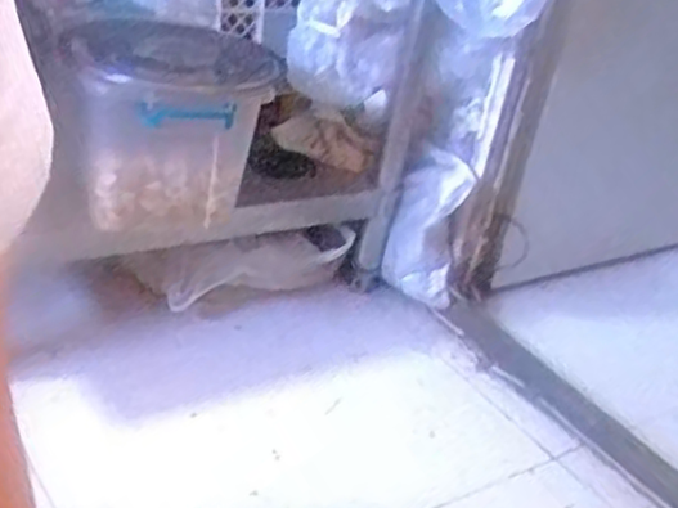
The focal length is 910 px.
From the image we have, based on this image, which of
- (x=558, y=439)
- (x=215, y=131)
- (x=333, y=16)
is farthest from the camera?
(x=333, y=16)

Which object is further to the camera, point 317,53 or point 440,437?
point 317,53

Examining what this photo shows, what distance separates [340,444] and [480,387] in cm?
22.7

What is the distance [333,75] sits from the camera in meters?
1.471

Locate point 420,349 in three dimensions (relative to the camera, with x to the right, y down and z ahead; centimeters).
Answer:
(12.8, 15.0, 144.7)

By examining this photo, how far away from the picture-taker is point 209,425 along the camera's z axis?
1412mm

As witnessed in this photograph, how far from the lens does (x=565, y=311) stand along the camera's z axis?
160.2cm

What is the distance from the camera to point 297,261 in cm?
153.2

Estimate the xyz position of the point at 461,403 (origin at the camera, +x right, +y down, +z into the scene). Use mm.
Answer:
(180, 219, 1356)

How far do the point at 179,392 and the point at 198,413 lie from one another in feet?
0.150

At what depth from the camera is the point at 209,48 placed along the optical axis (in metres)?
1.425

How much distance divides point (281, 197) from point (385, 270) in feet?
0.704

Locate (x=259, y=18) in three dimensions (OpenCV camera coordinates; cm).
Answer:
(-13.1, -38.6, 146.6)

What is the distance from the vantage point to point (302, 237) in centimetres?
153.7

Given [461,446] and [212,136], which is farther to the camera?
[461,446]

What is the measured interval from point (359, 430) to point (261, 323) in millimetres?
245

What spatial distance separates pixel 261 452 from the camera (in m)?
1.394

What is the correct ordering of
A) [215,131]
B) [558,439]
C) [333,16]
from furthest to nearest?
1. [333,16]
2. [558,439]
3. [215,131]

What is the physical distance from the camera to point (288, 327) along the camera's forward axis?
1.486 meters

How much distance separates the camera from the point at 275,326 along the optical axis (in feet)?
4.881

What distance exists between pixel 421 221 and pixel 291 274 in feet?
0.767

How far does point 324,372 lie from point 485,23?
1.949 ft

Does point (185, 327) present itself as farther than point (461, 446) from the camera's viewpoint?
Yes
